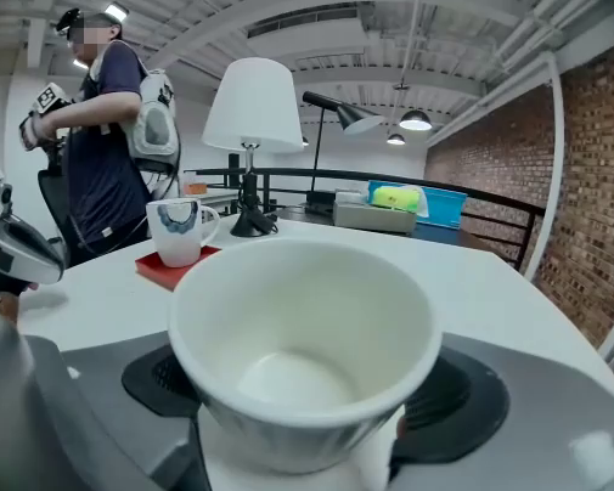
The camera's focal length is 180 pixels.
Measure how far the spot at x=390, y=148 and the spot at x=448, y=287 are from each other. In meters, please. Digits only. 5.766
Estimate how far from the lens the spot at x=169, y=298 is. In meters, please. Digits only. 0.178
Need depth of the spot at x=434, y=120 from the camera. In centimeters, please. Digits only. 360.3
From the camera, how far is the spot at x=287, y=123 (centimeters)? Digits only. 29.4
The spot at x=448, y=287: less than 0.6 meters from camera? yes
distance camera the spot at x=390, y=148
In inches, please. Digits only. 185.3
